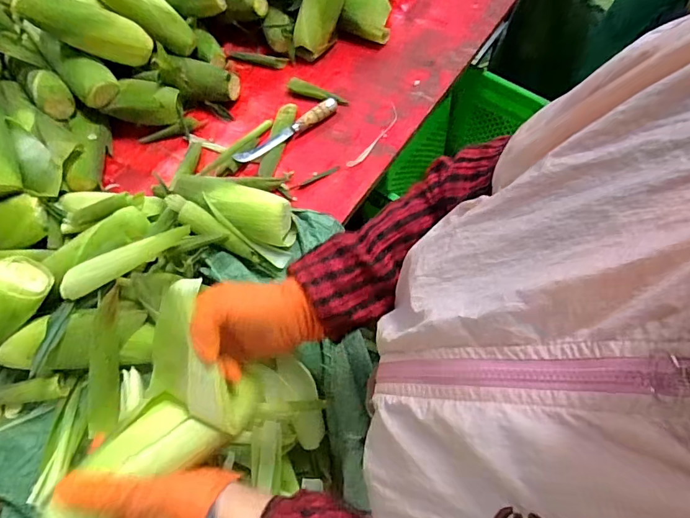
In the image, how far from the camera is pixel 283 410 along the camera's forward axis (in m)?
0.687

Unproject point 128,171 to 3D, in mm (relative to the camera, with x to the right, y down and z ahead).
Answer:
(-371, -150, 778)

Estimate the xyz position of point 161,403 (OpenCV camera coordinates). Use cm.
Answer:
(-16.3, 12.8, 40.4)

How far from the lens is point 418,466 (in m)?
0.271

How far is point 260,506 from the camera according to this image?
0.375 metres

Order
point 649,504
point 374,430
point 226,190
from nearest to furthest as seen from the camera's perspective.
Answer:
point 649,504, point 374,430, point 226,190

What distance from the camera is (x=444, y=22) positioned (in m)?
0.889

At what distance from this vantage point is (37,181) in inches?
27.76

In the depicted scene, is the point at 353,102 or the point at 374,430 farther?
the point at 353,102

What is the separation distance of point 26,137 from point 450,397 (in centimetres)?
73.6

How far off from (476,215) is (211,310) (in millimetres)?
225

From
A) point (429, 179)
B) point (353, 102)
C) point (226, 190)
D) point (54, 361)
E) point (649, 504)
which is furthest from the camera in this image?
point (353, 102)

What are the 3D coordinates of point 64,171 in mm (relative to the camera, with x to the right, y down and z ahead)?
(-428, -134, 694)

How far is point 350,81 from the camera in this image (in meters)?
0.841

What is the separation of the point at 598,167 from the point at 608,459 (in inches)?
5.36

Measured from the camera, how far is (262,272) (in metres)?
0.666

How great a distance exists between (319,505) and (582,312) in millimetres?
267

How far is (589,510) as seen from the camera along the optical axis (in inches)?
7.53

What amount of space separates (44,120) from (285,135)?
38.1cm

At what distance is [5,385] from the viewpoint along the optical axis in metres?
0.598

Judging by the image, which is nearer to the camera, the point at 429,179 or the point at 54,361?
the point at 429,179

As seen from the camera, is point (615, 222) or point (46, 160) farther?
point (46, 160)

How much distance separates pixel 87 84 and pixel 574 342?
80.8 cm
